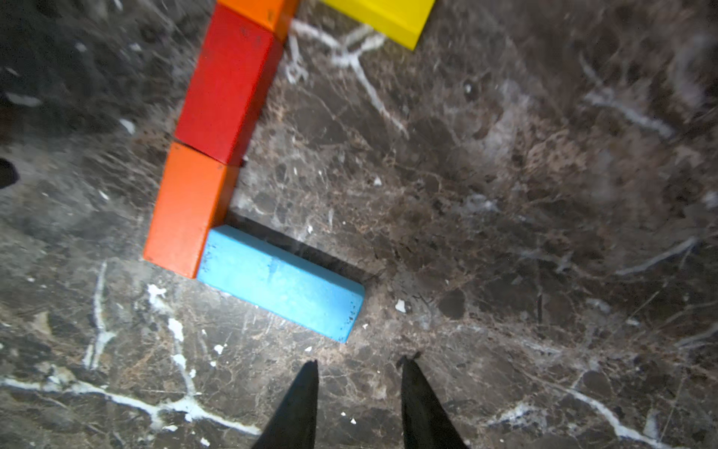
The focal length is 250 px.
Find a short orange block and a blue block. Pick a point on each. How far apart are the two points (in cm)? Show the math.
Short orange block: pixel (198, 180), depth ≈ 12.6 cm
Blue block: pixel (245, 267), depth ≈ 13.4 cm
Gap across the image ≈ 4.7 cm
Depth gap = 13.4 - 12.6 = 0.8 cm
Straight-line distance = √(gap across the image² + depth gap²) = √(4.7² + 0.8²) = 4.8 cm
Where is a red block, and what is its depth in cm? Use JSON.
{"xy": [240, 55], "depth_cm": 11.6}
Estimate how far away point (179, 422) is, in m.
0.167
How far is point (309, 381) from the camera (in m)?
0.082
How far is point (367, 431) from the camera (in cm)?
16.2
